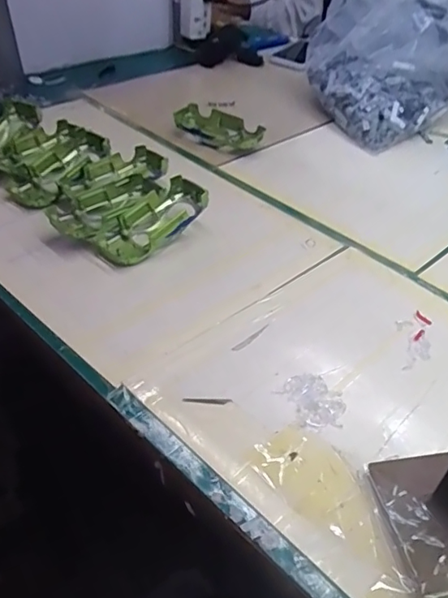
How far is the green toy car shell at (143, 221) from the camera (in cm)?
57.0
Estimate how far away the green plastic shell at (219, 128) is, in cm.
76.6
